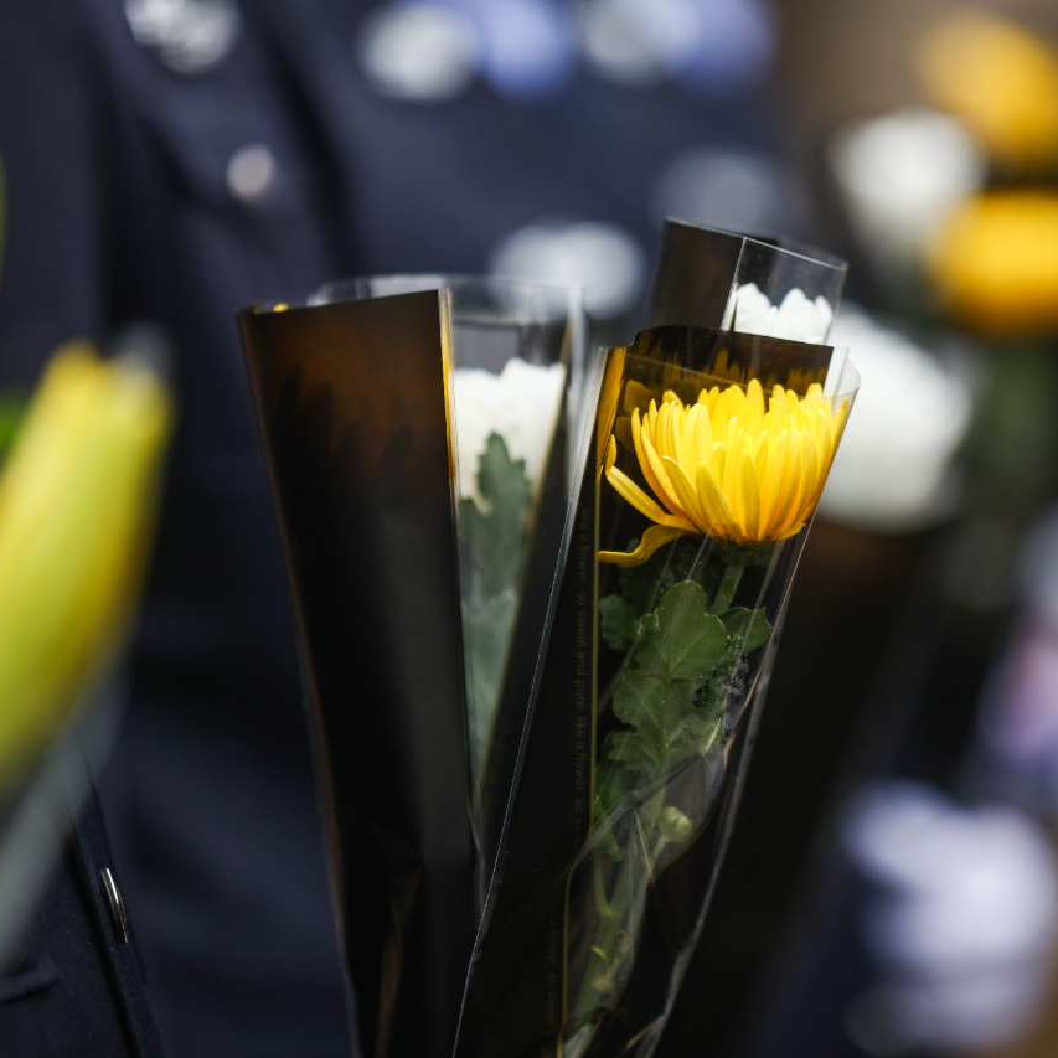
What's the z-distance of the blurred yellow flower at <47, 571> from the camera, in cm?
Maybe 36.0 cm.

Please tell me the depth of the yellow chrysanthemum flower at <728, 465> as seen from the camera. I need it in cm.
43.6 cm or so.

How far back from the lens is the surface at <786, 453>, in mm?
437 mm, roughly.

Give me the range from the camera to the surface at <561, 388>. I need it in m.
The depth is 0.541 m.

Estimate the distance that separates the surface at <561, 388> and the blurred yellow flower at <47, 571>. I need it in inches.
Close to 8.6 in.

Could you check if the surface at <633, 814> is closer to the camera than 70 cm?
yes

